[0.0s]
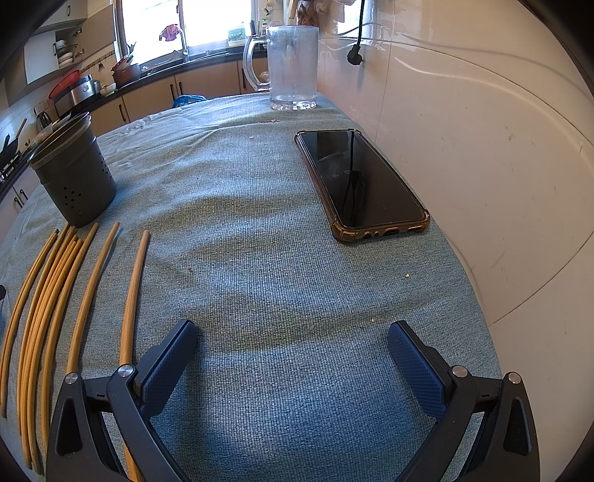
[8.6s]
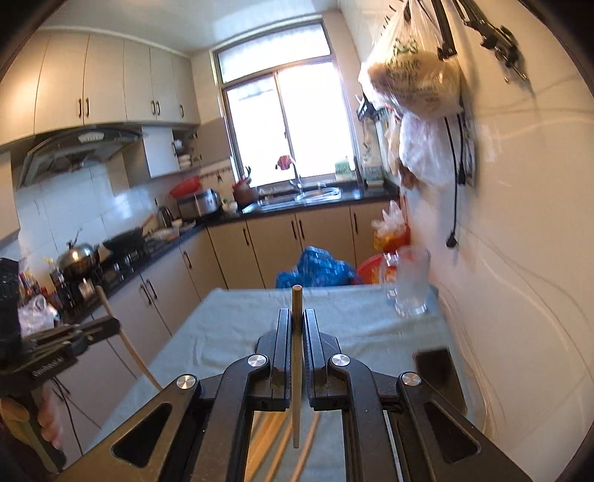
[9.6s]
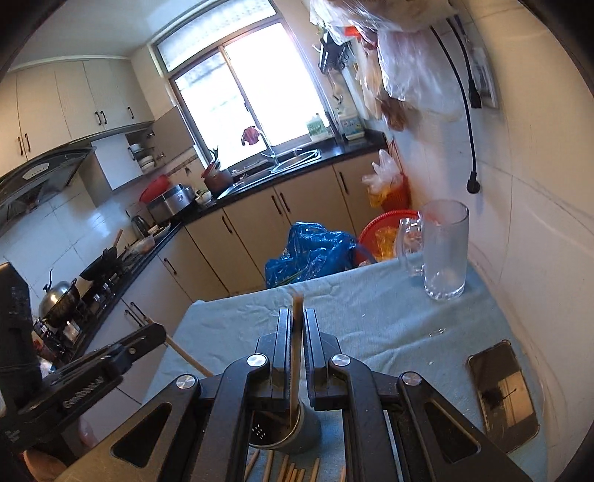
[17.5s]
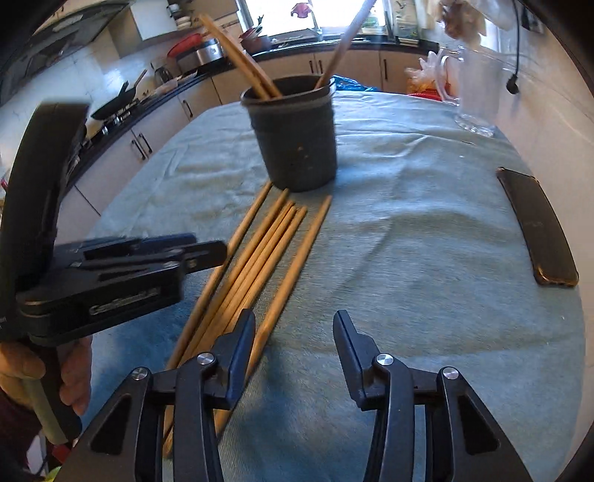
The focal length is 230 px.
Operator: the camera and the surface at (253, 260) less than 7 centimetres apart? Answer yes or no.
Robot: No.
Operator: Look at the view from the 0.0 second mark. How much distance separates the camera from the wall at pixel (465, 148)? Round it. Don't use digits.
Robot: Twenty-two centimetres.
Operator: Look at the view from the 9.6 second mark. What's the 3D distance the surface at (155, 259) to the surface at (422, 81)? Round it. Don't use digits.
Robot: One hundred forty-five centimetres.
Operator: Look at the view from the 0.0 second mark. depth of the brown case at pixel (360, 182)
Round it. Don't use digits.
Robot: Eighteen centimetres.
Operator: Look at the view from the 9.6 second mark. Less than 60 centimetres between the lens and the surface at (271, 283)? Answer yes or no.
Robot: No.
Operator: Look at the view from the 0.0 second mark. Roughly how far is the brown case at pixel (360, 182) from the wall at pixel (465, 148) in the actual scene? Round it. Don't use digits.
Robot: Twenty centimetres.
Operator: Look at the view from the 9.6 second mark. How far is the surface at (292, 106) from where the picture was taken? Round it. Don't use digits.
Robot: One hundred fifty-five centimetres.
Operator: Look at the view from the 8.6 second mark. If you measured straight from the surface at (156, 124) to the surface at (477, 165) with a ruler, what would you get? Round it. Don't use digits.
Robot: One hundred ninety-eight centimetres.
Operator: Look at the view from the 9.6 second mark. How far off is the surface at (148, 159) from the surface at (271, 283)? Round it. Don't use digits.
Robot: One hundred seventy-four centimetres.
